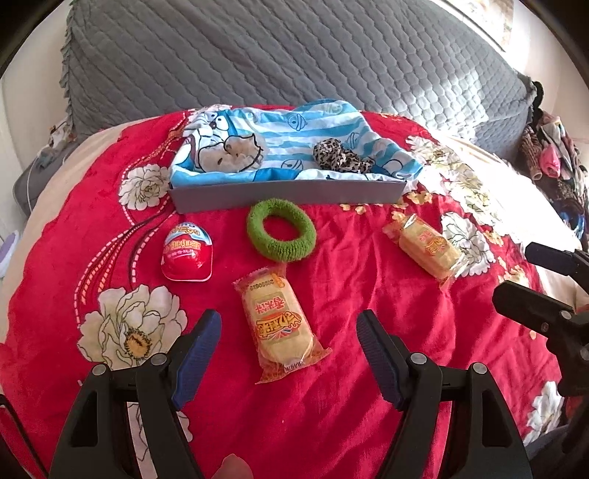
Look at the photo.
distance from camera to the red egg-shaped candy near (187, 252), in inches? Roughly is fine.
7
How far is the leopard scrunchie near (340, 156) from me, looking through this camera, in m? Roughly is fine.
0.27
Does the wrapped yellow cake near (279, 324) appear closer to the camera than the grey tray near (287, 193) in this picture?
Yes
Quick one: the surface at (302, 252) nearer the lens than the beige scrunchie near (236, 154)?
Yes
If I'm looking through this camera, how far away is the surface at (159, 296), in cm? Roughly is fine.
19
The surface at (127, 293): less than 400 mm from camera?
Yes
